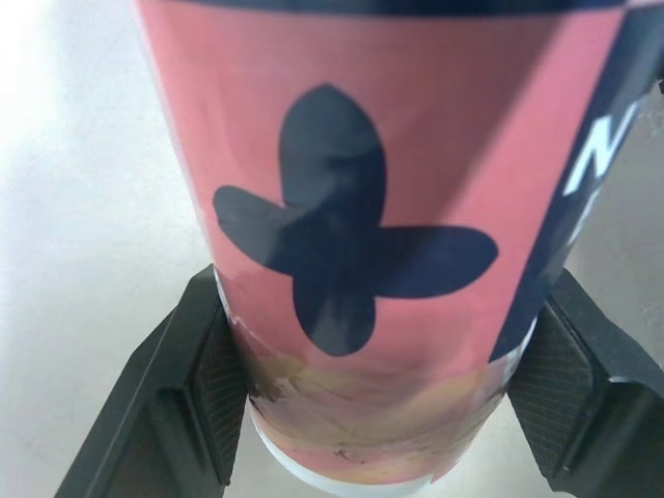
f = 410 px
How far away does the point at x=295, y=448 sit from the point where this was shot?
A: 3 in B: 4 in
A
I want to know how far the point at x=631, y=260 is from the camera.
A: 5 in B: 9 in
A
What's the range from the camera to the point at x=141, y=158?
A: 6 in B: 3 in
A
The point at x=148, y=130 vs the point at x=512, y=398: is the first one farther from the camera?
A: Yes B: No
A
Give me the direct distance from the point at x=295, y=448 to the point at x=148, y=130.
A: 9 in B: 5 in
B
